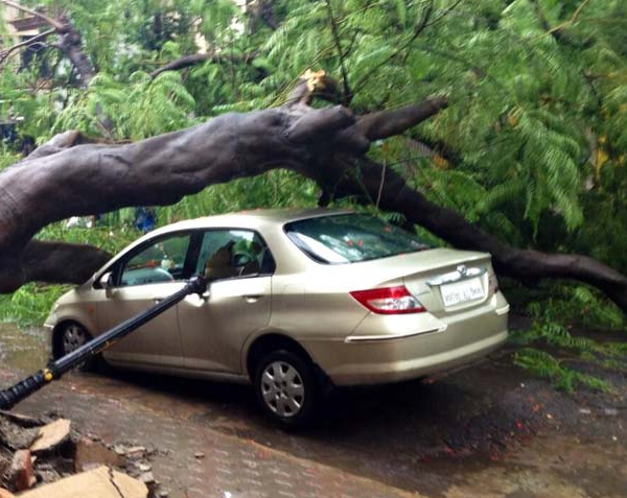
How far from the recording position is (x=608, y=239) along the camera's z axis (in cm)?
900

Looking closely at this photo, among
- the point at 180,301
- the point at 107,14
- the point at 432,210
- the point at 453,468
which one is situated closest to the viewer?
the point at 453,468

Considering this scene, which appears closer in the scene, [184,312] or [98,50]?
[184,312]

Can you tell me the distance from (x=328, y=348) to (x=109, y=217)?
5.72 m

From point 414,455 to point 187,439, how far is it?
5.27 ft

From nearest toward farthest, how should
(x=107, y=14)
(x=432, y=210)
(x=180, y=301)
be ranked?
1. (x=180, y=301)
2. (x=432, y=210)
3. (x=107, y=14)

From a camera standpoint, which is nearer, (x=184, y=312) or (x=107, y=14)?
(x=184, y=312)

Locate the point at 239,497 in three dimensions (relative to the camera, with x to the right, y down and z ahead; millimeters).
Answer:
(-429, 1449, 4716)

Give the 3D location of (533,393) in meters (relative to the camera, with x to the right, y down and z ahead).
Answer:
(1.87, 1.23, 6.94)

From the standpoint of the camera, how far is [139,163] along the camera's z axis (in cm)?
644

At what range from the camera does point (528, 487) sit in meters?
5.20

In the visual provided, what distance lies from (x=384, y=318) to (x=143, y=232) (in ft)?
19.4

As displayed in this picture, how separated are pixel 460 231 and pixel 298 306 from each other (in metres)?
2.91

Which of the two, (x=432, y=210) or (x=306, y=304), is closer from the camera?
(x=306, y=304)

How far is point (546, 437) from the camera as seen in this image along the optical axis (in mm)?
6047

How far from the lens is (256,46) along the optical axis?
418 inches

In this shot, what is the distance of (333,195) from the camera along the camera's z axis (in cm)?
800

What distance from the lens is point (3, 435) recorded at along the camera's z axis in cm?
502

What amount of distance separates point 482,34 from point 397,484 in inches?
152

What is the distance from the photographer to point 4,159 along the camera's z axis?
1074 cm

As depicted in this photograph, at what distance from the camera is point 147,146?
21.4 feet

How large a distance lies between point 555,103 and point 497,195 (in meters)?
1.04

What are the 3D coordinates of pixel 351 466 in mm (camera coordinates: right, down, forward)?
(260, 1482, 5537)
